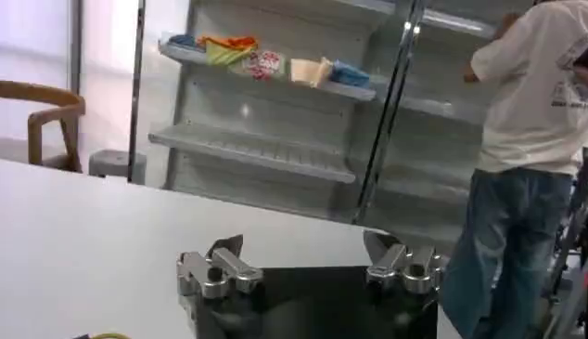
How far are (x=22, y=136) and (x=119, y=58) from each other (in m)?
0.801

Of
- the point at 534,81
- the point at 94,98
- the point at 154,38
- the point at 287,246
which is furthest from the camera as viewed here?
the point at 94,98

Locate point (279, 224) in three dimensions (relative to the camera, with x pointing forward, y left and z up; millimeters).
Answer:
(593, 27, -106)

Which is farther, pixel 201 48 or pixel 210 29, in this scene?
pixel 210 29

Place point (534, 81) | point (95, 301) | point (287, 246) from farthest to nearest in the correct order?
point (534, 81), point (287, 246), point (95, 301)

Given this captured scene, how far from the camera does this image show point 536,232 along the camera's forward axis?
996 mm

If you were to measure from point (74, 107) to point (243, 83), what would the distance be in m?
0.820

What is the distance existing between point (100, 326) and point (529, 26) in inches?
48.62

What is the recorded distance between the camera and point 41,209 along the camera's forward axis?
0.470 meters

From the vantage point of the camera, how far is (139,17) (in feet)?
3.587

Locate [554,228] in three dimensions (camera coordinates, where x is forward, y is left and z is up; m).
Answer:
(0.984, -0.858, -0.195)

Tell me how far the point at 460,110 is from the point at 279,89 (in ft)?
2.795

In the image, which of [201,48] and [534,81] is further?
[201,48]

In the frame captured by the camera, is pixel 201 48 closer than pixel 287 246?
No

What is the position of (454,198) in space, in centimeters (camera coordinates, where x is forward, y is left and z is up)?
(137.4, -73.1, -13.0)

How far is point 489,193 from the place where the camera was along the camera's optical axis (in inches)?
39.63

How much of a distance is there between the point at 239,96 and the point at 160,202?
1132 mm

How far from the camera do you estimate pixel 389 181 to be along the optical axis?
4.204 ft

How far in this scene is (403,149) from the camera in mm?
1269

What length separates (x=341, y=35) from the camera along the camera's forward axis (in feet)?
5.078

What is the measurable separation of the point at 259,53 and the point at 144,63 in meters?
0.437

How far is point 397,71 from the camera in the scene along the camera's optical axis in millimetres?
1131

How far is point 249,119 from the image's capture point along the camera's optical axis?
5.391ft
